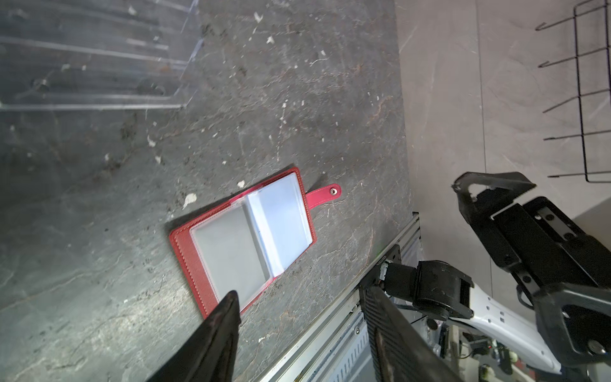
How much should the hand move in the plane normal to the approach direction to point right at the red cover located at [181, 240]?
Left by 9.8 centimetres, down by 3.0 centimetres.
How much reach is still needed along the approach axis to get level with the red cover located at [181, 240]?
~7.4 centimetres.
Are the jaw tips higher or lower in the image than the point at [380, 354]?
Higher.
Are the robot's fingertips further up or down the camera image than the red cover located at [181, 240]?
Down.
